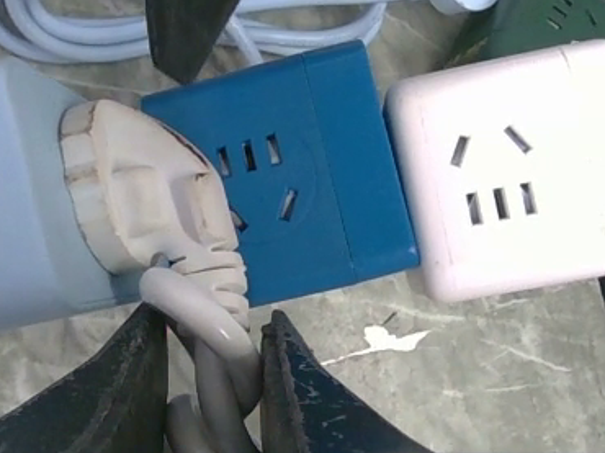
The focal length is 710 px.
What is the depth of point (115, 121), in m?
0.13
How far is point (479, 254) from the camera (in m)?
0.17
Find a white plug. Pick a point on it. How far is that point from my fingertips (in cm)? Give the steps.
Where the fingertips would meet: at (220, 323), depth ≈ 14.9 cm
White plug: at (519, 138), depth ≈ 16.6 cm
Ahead = object depth - fingertip depth = 16.6 - 14.9 = 1.7 cm
Right of the fingertips ≈ 7.0 cm
Down from the fingertips ≈ -4.1 cm
Total distance = sqrt(ahead^2 + right^2 + down^2) = sqrt(1.7^2 + 7.0^2 + (-4.1)^2) = 8.3 cm
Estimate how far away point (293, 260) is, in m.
0.17
